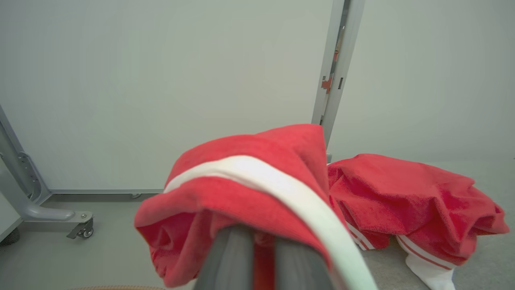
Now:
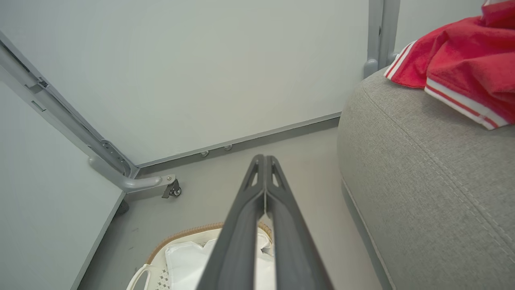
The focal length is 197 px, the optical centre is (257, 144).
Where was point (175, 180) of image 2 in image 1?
[90, 219]
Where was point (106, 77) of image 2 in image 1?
[56, 93]
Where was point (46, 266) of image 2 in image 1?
out of view
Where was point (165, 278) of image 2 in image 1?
out of view
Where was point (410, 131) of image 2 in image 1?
hidden
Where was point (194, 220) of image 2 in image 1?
[95, 273]
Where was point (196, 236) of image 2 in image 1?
out of view
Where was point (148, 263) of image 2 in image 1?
out of view
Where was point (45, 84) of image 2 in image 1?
out of view
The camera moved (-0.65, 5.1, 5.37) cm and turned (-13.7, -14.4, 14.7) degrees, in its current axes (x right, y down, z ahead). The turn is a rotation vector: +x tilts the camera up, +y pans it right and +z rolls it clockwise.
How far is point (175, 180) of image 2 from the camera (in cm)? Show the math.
Match in image 1: (90, 219)
Lens distortion: too large to triangulate
Depth ≈ 72.3 cm
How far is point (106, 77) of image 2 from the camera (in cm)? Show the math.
Match in image 1: (56, 93)
Lens distortion: too large to triangulate
Depth ≈ 58.2 cm
